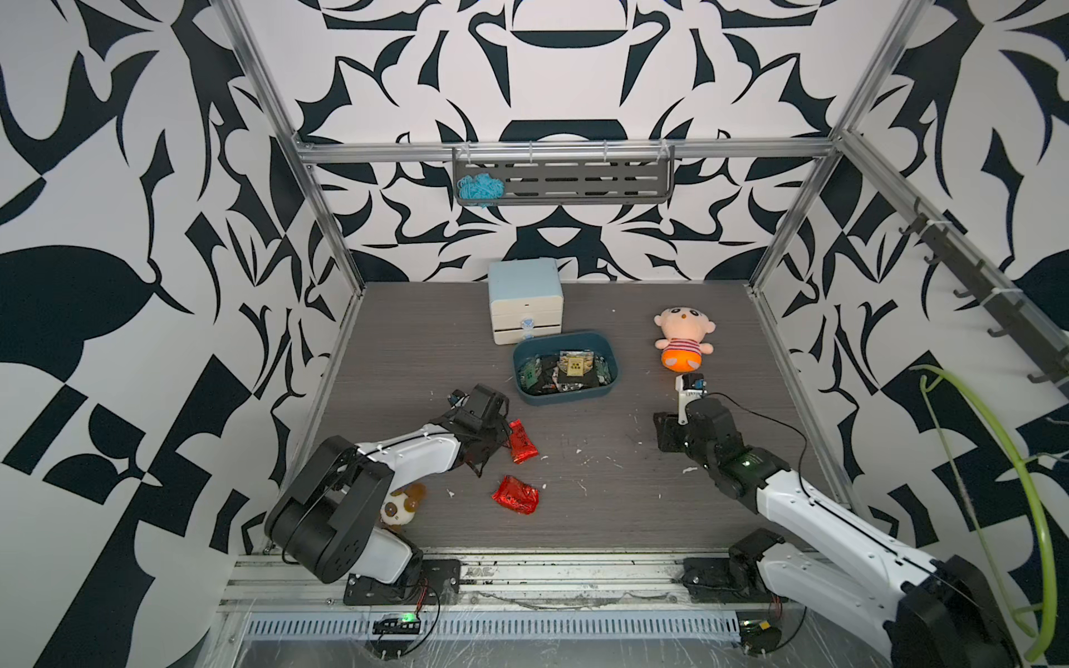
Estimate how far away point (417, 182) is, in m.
1.012
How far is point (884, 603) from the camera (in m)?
0.449
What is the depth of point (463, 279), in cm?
124.7
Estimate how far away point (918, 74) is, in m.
0.772
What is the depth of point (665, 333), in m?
1.061
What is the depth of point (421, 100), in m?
0.867
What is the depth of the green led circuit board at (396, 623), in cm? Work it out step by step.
True size ≈ 8.3 cm
Endpoints: (372, 623), (421, 623)
Size in pixels = 421 − 372 = 49 px
Focal length ≈ 420 px
Depth = focal length × true size / size in pixels = 420 × 8.3 / 49 = 71.1 cm
